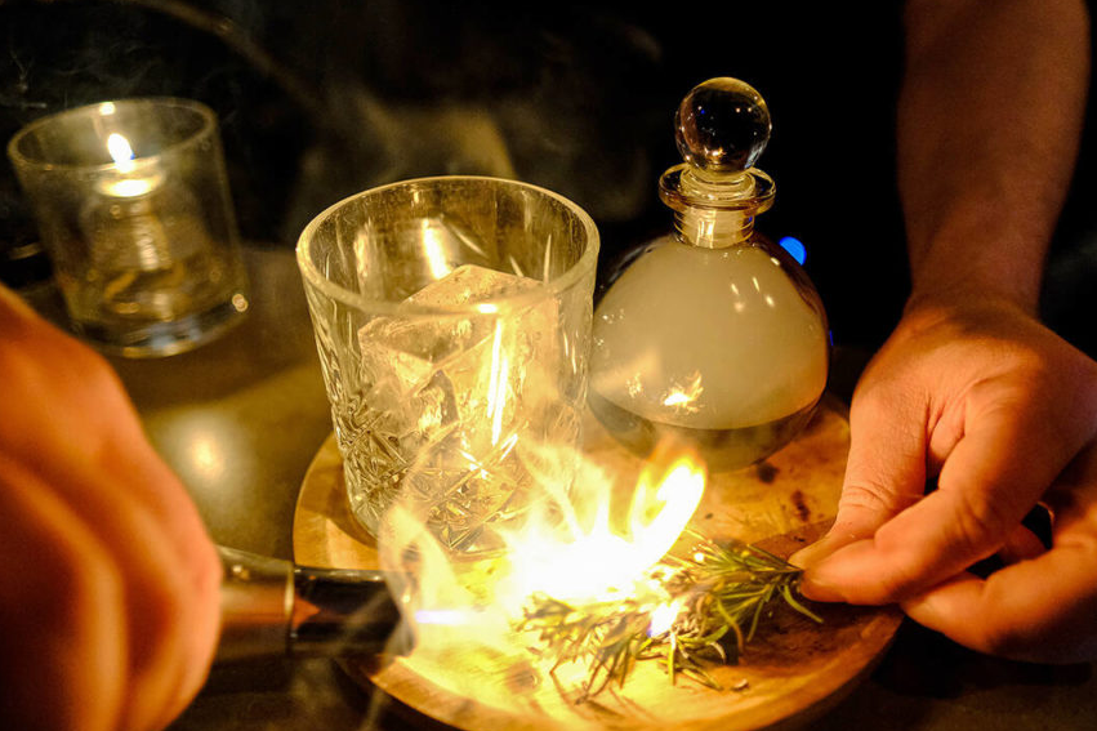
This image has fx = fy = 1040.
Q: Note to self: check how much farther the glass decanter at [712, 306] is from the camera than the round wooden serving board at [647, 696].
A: about 5.4 cm
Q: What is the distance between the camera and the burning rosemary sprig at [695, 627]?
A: about 29.5 cm
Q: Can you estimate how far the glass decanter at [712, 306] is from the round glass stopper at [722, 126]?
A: about 5.6 cm
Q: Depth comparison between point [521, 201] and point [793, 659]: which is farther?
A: point [521, 201]
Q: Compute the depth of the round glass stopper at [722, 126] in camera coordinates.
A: about 31.8 cm
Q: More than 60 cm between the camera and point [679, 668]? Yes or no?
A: no
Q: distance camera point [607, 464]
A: about 36.9 cm
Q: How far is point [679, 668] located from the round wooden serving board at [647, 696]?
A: about 1.3 cm
